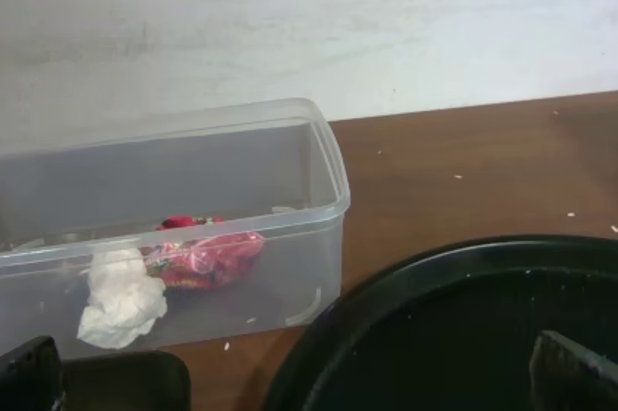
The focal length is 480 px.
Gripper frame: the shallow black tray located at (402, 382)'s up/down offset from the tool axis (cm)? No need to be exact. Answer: 15 down
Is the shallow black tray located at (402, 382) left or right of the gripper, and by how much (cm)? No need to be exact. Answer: 6 to the right
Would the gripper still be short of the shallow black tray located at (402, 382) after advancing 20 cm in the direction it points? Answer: Nope
